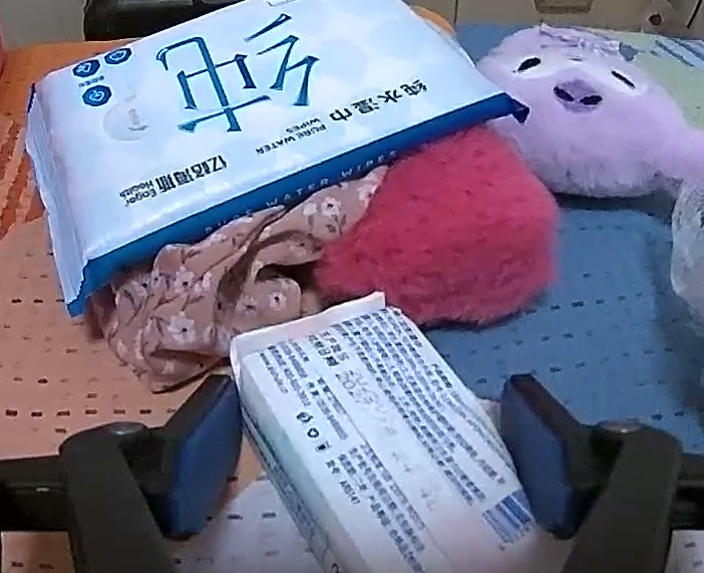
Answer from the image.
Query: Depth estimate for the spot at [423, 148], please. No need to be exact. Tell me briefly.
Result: About 7 inches.
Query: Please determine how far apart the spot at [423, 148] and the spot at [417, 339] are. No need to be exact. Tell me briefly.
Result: My estimate is 2 inches.
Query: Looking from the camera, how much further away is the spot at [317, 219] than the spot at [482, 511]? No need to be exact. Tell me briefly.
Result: It's 2 inches deeper.
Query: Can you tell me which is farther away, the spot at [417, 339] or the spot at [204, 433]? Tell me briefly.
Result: Looks like the spot at [417, 339].
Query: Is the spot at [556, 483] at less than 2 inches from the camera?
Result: No
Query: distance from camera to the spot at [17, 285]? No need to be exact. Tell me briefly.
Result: It's roughly 8 inches from the lens.
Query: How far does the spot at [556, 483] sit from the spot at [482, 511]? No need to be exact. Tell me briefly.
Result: The distance is about 1 inch.
